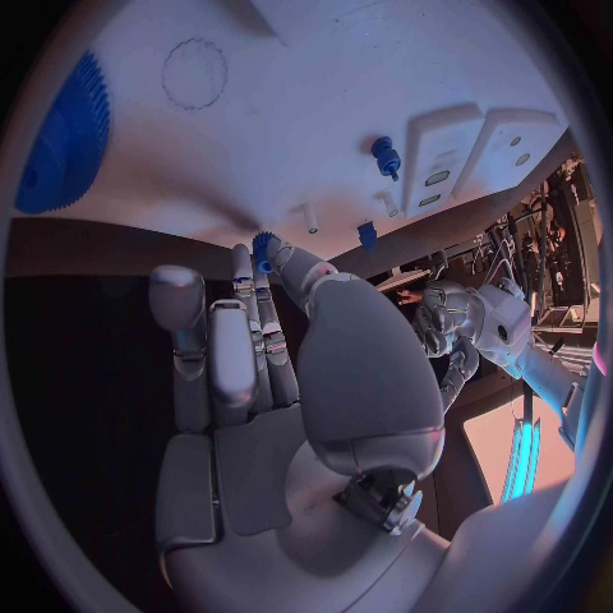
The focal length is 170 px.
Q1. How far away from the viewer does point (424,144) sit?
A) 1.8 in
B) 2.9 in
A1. B

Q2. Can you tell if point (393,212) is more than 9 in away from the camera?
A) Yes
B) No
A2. B

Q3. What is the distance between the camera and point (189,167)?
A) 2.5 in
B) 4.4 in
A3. A

